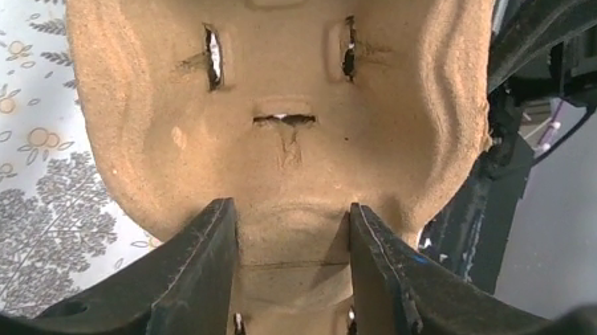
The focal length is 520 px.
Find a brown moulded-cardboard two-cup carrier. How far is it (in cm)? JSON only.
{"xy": [279, 1], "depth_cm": 16.9}
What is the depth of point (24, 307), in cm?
29.0
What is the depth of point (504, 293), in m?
0.563
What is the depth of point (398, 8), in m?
0.150
